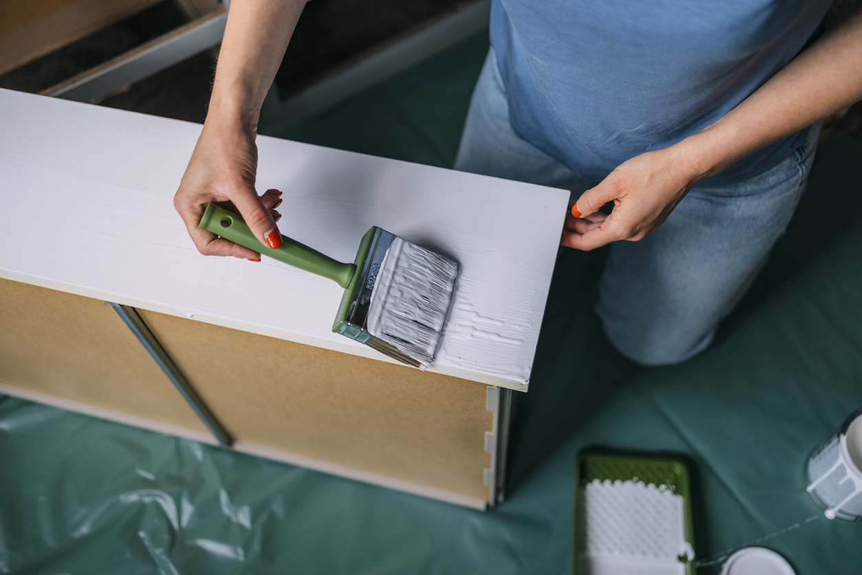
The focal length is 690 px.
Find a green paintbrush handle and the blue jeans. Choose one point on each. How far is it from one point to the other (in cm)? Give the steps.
Green paintbrush handle: pixel (282, 254), depth ≈ 51.4 cm
Blue jeans: pixel (667, 261), depth ≈ 74.6 cm
Difference across the image ≈ 36.6 cm
Depth difference = 74.6 - 51.4 = 23.2 cm
Straight-line distance = √(difference across the image² + depth difference²) = √(36.6² + 23.2²) = 43.3 cm
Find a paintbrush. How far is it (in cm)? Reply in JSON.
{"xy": [371, 285], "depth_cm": 52.2}
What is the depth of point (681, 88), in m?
0.537
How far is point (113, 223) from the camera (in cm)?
58.7
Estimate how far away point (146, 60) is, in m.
0.843
